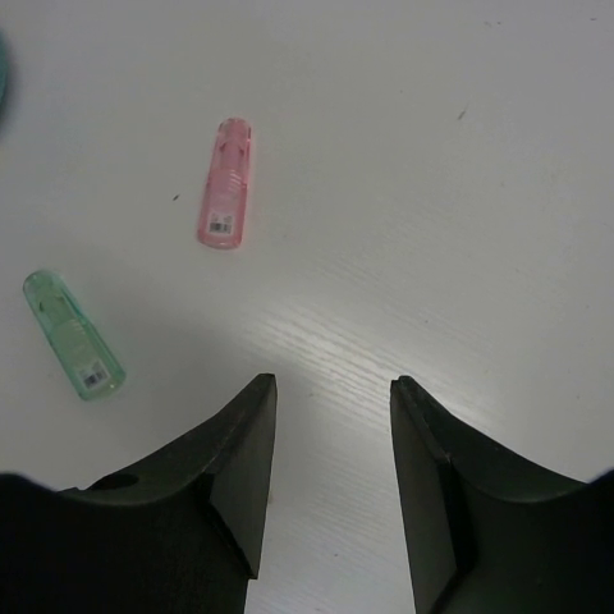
| sideways move to the translucent pink stubby stick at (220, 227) | left: 2.8 inches |
| the translucent pink stubby stick forward separation from fingertips along the gripper's axis | 6.4 inches |
